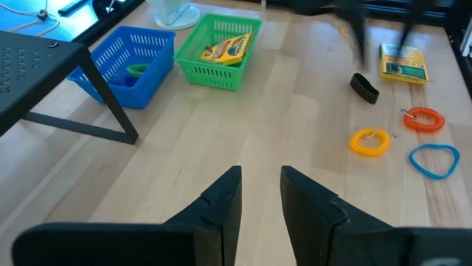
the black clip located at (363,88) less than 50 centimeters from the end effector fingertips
yes

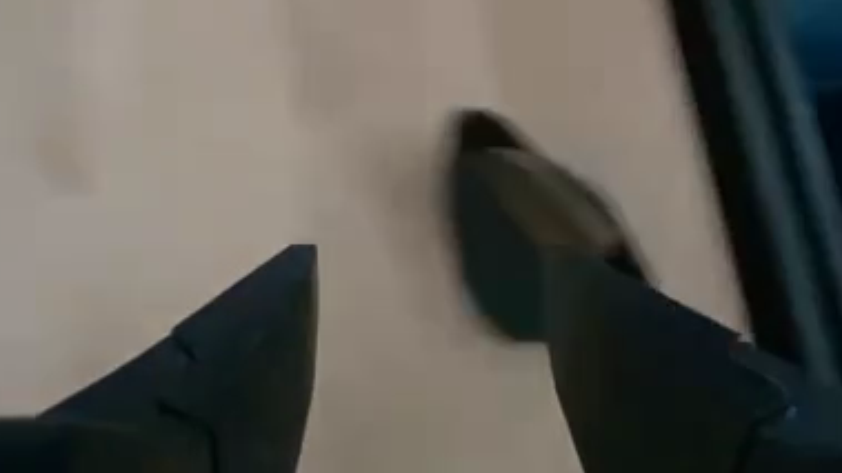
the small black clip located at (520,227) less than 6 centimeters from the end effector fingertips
yes

